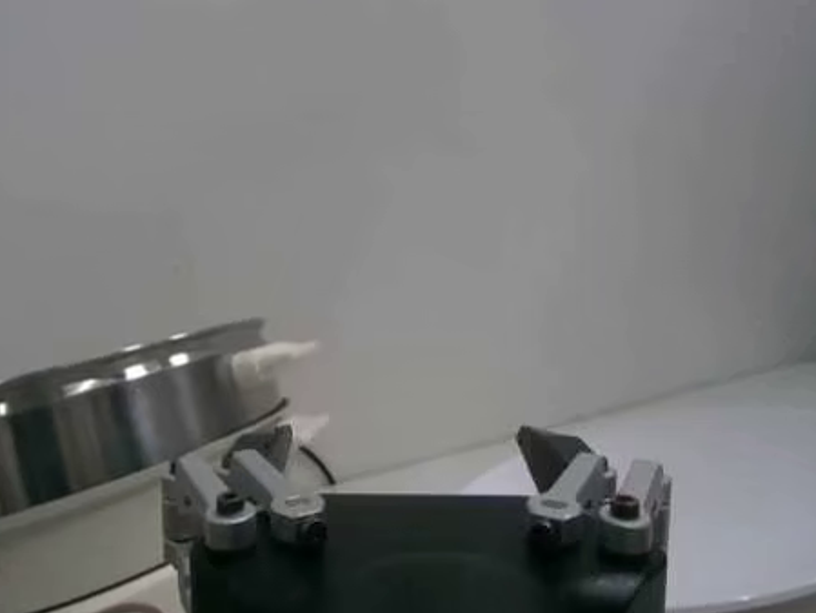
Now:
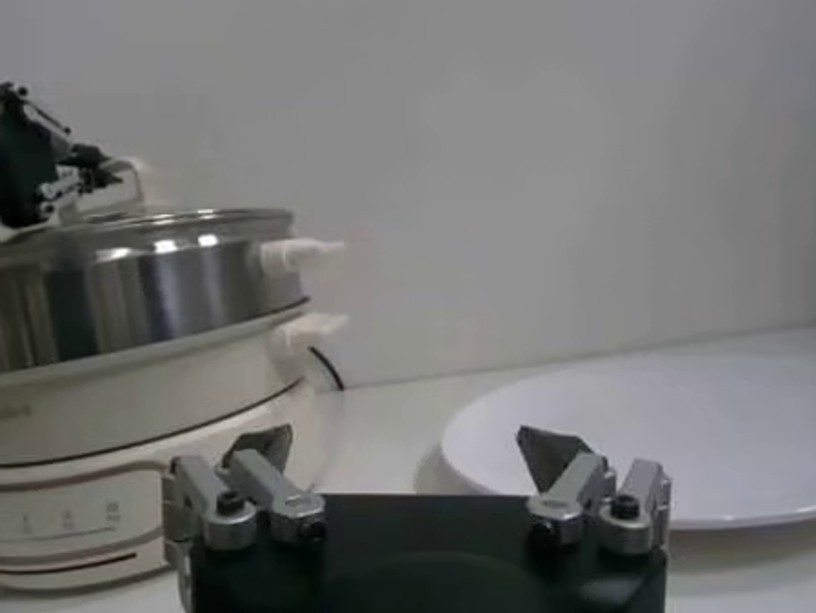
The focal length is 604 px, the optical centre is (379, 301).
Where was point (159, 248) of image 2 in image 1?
[128, 374]
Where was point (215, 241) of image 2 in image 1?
[186, 359]
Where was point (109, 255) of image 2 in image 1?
[78, 388]
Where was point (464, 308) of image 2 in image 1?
[446, 388]
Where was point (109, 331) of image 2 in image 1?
[82, 468]
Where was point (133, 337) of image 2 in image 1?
[107, 470]
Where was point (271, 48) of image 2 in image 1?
[230, 155]
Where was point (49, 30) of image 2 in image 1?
[10, 158]
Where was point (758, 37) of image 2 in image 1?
[689, 103]
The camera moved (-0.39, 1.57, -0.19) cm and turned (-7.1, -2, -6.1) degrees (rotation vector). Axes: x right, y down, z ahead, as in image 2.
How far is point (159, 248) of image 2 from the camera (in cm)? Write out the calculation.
Same point in image 1: (128, 374)
Lens distortion: small
With the camera's turn undone = (128, 374) rotated by (7.1, 2, 6.1) degrees = (151, 273)
Shift in y = 273 − 248 = 25 px
Pixels from centre = 273 − 301 = -28 px
Depth = (focal length × move down − pixels from centre × move ahead) ÷ shift = (604 × 1.57 − (-28) × (-0.19)) ÷ 25 = (948.28 − 5.32) ÷ 25 = 942.96 ÷ 25 = 37.7 cm
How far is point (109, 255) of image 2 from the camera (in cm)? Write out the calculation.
Same point in image 1: (78, 388)
Lens distortion: small
With the camera's turn undone = (78, 388) rotated by (7.1, 2, 6.1) degrees = (102, 281)
Shift in y = 281 − 255 = 26 px
Pixels from centre = 281 − 301 = -20 px
Depth = (focal length × move down − pixels from centre × move ahead) ÷ shift = (604 × 1.57 − (-20) × (-0.19)) ÷ 26 = (948.28 − 3.8) ÷ 26 = 944.48 ÷ 26 = 36.3 cm
